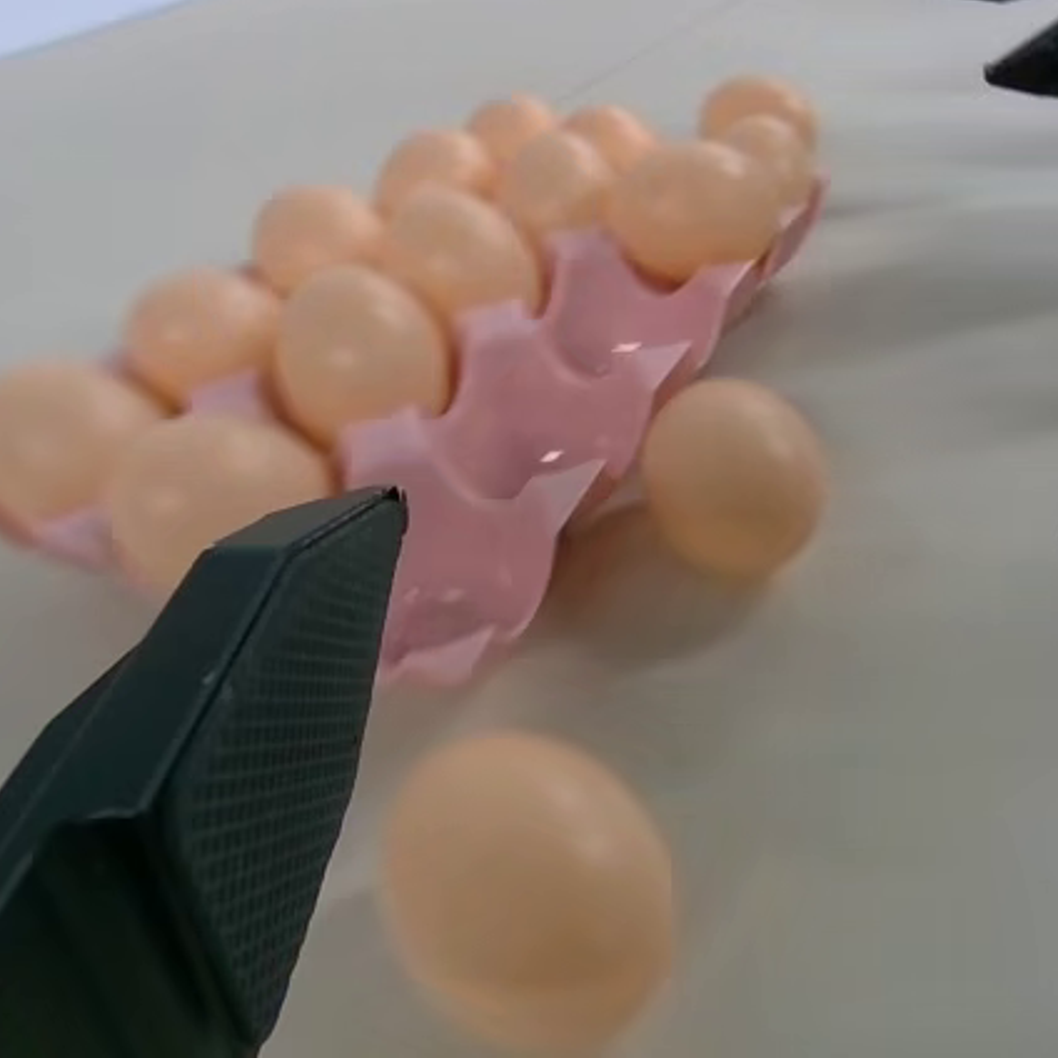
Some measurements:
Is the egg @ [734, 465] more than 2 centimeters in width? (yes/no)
Yes
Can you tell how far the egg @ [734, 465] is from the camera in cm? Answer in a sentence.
From the look of it, the egg @ [734, 465] is 22.0 centimeters from the camera.
